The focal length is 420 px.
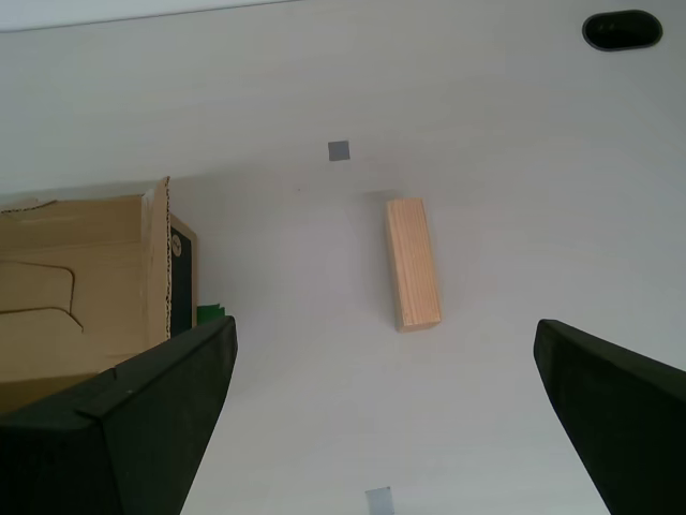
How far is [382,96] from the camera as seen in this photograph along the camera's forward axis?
51.2 centimetres

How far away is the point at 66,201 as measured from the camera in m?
0.37

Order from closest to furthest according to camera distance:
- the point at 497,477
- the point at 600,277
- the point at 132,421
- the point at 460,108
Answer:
the point at 132,421 < the point at 497,477 < the point at 600,277 < the point at 460,108

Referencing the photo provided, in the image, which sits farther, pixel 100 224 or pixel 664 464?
pixel 100 224

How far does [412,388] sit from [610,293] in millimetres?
237

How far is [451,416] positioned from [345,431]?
10.7 cm

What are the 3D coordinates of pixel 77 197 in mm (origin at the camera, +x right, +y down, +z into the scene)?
(-320, -75, 483)

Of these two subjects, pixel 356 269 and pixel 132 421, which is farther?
pixel 356 269

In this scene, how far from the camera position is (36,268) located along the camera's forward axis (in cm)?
45.0

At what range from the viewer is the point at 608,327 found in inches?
17.09

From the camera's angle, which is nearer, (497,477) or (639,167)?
(497,477)

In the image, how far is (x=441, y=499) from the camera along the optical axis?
15.55 inches

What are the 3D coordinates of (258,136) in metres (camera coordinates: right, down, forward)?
(-0.111, -0.151, 0.501)

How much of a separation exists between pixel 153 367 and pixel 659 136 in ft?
1.97

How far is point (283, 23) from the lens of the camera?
544 millimetres

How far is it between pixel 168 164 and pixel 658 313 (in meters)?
0.57

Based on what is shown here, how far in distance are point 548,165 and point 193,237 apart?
41.3 centimetres

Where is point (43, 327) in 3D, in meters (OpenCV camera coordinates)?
(-0.324, 0.069, 0.433)

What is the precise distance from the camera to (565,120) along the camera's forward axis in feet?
1.63

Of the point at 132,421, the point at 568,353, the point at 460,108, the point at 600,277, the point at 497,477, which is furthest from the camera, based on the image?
the point at 460,108

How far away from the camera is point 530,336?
0.43 meters

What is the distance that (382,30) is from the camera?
538 millimetres

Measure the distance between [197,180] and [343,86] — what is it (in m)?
0.21
